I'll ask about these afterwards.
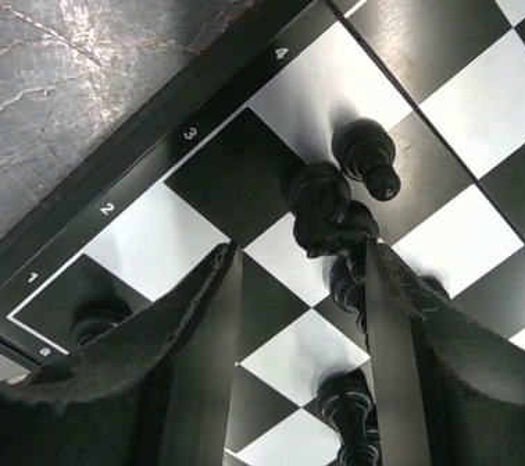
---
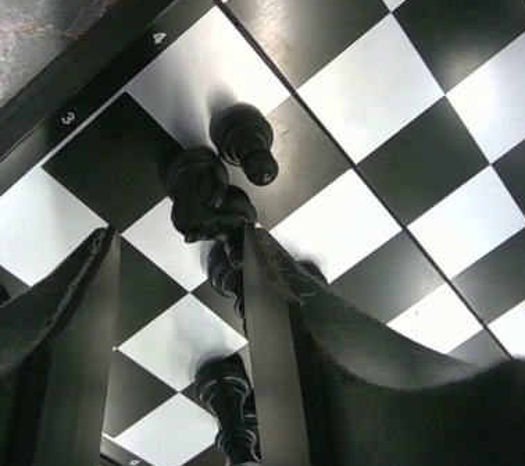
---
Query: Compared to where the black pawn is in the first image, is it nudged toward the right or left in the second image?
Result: left
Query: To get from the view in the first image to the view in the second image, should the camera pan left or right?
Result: right
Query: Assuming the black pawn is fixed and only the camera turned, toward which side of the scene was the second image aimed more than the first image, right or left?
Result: right
